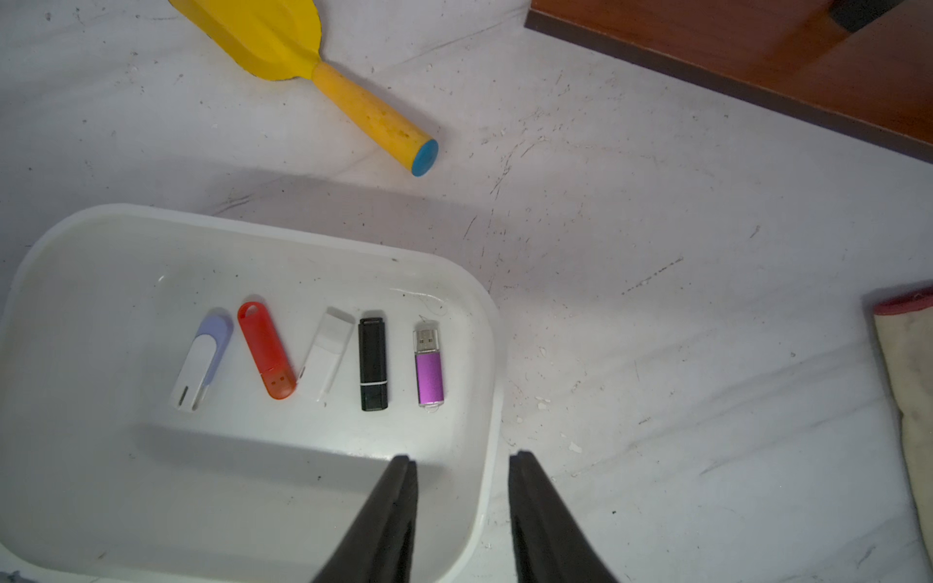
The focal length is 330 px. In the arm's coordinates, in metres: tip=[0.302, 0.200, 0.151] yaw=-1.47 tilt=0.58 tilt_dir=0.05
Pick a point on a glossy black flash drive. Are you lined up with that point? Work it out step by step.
Glossy black flash drive: pixel (374, 375)
Spot straight below the gripper: (456, 387)
Error right in the image ≈ -0.055 m
Error up in the image ≈ 0.009 m
Image right, in the arm's axes = (cos(yaw), sin(yaw)) = (cos(-1.47), sin(-1.47)) = (0.101, -0.995)
Image up, in the arm's axes = (-sin(yaw), cos(yaw)) = (0.995, 0.101)
Move = error right × image right + error up × image up = -0.055 × (0.101, -0.995) + 0.009 × (0.995, 0.101) = (0.003, 0.056) m
Target = tip + move = (0.302, 0.200) + (0.003, 0.056) = (0.305, 0.256) m
Length of the move = √(0.003² + 0.056²) = 0.056 m
Lined up (within 0.02 m)? 0.056 ≥ 0.02, so no
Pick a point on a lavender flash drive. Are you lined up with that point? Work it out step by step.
Lavender flash drive: pixel (425, 336)
Spot straight below the gripper: (456, 387)
Error right in the image ≈ -0.022 m
Error up in the image ≈ 0.032 m
Image right, in the arm's axes = (cos(yaw), sin(yaw)) = (cos(-1.47), sin(-1.47)) = (0.101, -0.995)
Image up, in the arm's axes = (-sin(yaw), cos(yaw)) = (0.995, 0.101)
Move = error right × image right + error up × image up = -0.022 × (0.101, -0.995) + 0.032 × (0.995, 0.101) = (0.030, 0.025) m
Target = tip + move = (0.302, 0.200) + (0.030, 0.025) = (0.332, 0.225) m
Length of the move = √(0.030² + 0.025²) = 0.039 m
Lined up (within 0.02 m)? 0.039 ≥ 0.02, so no
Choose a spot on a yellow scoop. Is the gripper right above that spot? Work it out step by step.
Yellow scoop: pixel (267, 33)
Spot straight below the gripper: (456, 387)
Error right in the image ≈ -0.138 m
Error up in the image ≈ 0.231 m
Image right, in the arm's axes = (cos(yaw), sin(yaw)) = (cos(-1.47), sin(-1.47)) = (0.101, -0.995)
Image up, in the arm's axes = (-sin(yaw), cos(yaw)) = (0.995, 0.101)
Move = error right × image right + error up × image up = -0.138 × (0.101, -0.995) + 0.231 × (0.995, 0.101) = (0.216, 0.161) m
Target = tip + move = (0.302, 0.200) + (0.216, 0.161) = (0.518, 0.361) m
Length of the move = √(0.216² + 0.161²) = 0.269 m
Lined up (within 0.02 m)? 0.269 ≥ 0.02, so no
